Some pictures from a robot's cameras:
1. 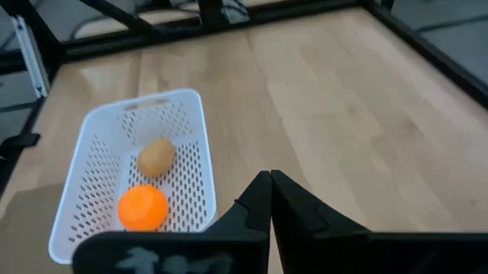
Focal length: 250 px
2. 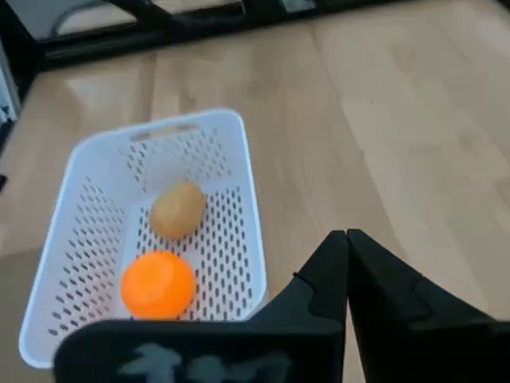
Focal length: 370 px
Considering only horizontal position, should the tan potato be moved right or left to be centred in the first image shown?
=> Right
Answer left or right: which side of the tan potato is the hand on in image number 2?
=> Right
